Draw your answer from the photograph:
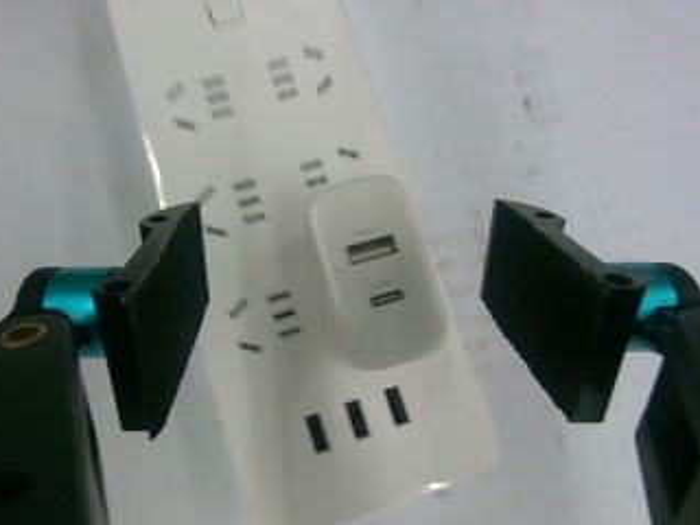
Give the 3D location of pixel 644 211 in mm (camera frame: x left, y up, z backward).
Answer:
(-126, 22, -215)

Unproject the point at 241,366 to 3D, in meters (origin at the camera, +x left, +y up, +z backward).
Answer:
(0.036, -0.035, -0.157)

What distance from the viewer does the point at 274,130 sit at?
172 millimetres

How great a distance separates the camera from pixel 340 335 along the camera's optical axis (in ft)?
0.529

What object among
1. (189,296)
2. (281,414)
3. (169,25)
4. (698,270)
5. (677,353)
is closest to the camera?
(677,353)

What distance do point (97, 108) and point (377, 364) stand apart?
16.0 centimetres

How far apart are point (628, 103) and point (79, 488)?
253 millimetres

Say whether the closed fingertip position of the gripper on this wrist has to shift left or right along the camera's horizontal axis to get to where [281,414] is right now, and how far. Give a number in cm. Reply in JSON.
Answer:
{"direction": "left", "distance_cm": 2.2}

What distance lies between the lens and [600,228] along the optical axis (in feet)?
0.695

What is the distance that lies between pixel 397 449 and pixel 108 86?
189mm

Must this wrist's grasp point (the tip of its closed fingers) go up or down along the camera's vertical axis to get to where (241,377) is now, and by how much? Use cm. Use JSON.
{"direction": "down", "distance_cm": 3.2}

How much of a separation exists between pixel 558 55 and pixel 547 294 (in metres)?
0.175

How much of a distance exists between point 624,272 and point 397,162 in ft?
0.339

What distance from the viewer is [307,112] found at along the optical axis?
0.574ft

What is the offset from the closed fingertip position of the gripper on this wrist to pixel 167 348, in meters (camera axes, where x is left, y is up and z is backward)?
(0.033, -0.010, 0.027)

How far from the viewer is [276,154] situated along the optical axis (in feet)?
0.561

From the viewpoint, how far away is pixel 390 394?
0.525 feet

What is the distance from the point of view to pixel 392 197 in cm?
17.0

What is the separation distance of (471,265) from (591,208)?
0.195 ft

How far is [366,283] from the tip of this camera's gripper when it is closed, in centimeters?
5.3

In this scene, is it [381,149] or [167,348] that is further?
[381,149]

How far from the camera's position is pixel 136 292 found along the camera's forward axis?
0.244 feet

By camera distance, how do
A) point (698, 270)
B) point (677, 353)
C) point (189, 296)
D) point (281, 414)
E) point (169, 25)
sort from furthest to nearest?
1. point (698, 270)
2. point (169, 25)
3. point (281, 414)
4. point (189, 296)
5. point (677, 353)

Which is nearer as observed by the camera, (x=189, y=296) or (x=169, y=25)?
(x=189, y=296)

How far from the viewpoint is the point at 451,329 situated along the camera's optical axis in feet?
0.545

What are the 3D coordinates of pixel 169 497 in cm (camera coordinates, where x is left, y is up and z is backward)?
(6.8, -8.9, -17.3)

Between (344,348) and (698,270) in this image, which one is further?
(698,270)
